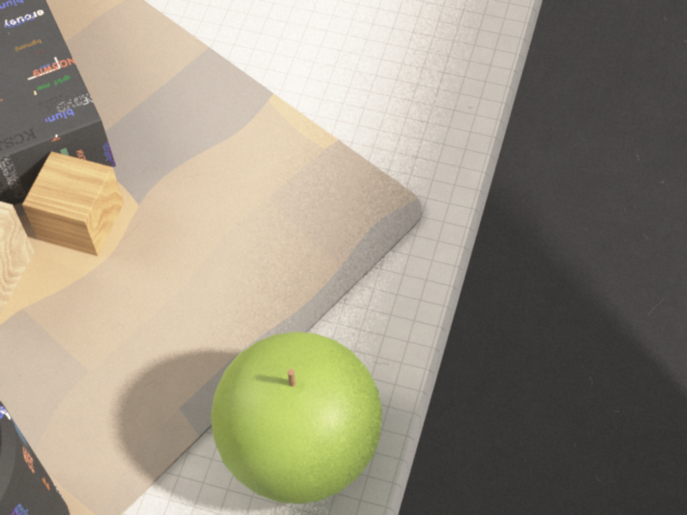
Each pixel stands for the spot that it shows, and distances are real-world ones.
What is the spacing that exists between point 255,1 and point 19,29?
12.3 cm

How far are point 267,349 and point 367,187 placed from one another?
0.421ft

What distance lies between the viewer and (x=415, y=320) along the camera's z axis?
52.8cm

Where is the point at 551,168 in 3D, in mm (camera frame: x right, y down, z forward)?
(235, -100, 1373)

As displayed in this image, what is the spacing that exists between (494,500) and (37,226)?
739 mm

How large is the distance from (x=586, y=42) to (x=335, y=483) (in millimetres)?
1108

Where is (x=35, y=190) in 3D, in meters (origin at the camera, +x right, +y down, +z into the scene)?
(-0.134, -0.029, 0.528)

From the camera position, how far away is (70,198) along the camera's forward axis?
1.726 ft

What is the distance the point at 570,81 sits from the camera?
1.435 metres

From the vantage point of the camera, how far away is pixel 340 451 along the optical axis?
0.446m

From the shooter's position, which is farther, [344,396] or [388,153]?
[388,153]

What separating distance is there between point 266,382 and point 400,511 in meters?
0.755

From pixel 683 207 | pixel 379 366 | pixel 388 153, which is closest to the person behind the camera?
pixel 379 366

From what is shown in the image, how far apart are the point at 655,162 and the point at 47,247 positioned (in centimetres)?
96.3

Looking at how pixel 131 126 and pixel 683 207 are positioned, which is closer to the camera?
pixel 131 126

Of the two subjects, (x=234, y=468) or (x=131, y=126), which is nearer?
(x=234, y=468)

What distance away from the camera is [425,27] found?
612 millimetres

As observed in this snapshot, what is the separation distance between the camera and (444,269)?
541 mm

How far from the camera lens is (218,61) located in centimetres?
60.2

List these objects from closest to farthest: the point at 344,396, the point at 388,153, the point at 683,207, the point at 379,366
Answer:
the point at 344,396 < the point at 379,366 < the point at 388,153 < the point at 683,207

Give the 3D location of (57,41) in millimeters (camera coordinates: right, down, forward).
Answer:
(-132, -100, 562)

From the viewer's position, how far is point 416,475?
1.191 meters

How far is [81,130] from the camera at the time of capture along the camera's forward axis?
538 millimetres
